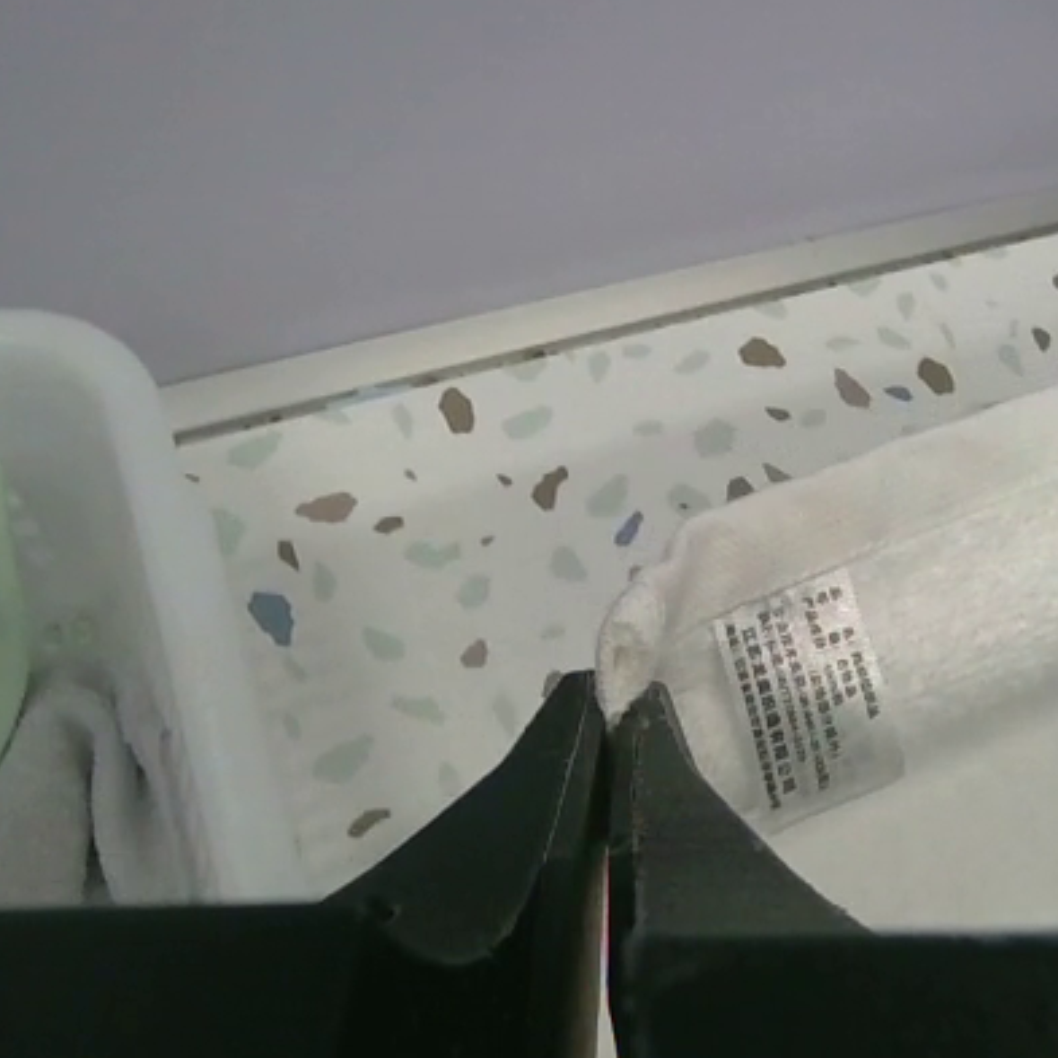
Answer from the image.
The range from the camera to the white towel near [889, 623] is 15.7 cm.
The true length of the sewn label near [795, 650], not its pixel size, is 3.2 cm.
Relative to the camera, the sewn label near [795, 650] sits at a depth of 15.1 cm.
